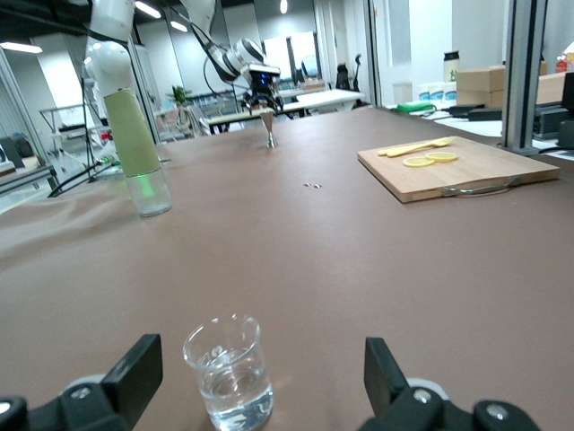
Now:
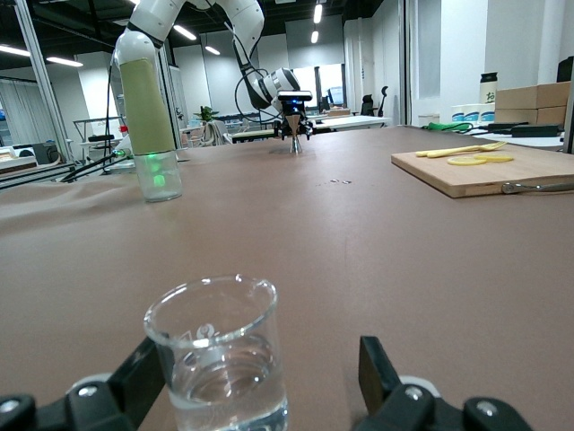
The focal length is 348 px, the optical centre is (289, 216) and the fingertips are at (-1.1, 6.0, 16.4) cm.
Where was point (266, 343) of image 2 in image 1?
[256, 355]
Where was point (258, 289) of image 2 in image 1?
[247, 324]
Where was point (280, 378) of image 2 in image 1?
[266, 375]
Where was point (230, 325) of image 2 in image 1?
[234, 342]
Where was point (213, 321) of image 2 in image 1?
[221, 343]
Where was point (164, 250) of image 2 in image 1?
[168, 271]
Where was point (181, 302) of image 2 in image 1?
[200, 336]
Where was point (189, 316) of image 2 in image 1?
[206, 344]
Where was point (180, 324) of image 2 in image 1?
[201, 351]
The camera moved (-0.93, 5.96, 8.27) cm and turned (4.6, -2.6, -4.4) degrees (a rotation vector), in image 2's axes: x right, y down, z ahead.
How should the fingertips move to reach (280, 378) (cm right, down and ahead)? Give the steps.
Match in image 1: (266, 375)
Lens distortion: small
Without the rotation = (266, 375) rotated by (-4.6, 2.6, 4.4) degrees = (268, 408)
Disparity in y = 408 - 378 = 30 px
Pixels from centre = 408 - 216 = 192 px
Depth = (focal length * move down - pixels from centre * move ahead) / disparity = (348 * 5.96 - 192 * 8.27) / 30 = (2074.08 - 1587.84) / 30 = 486.24 / 30 = 16.2 cm
Right of the camera = (x - centre x) * depth / focal length = (280 - 289) * 16.2 / 348 = -0.4 cm
Down from the camera = (y - centre y) * depth / focal length = (378 - 216) * 16.2 / 348 = 7.5 cm
From the fingertips = (right, down, depth) - fingertips = (-0.4, 7.5, 16.2) - (-1.1, 6.0, 16.4) = (0.7, 1.5, -0.2) cm
Between the fingers? maybe
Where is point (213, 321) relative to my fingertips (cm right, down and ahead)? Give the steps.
Match in image 1: (221, 343)
Lens distortion: small
Without the rotation = (221, 343) rotated by (-4.6, 2.6, 4.4) degrees = (224, 369)
Disparity in y = 369 - 321 = 48 px
Pixels from centre = 369 - 216 = 153 px
Depth = (focal length * move down - pixels from centre * move ahead) / disparity = (348 * 5.96 - 153 * 8.27) / 48 = (2074.08 - 1265.31) / 48 = 808.77 / 48 = 16.8 cm
Right of the camera = (x - centre x) * depth / focal length = (213 - 289) * 16.8 / 348 = -3.7 cm
Down from the camera = (y - centre y) * depth / focal length = (321 - 216) * 16.8 / 348 = 5.1 cm
From the fingertips = (right, down, depth) - fingertips = (-3.7, 5.1, 16.8) - (-1.1, 6.0, 16.4) = (-2.6, -0.9, 0.4) cm
Between the fingers? maybe
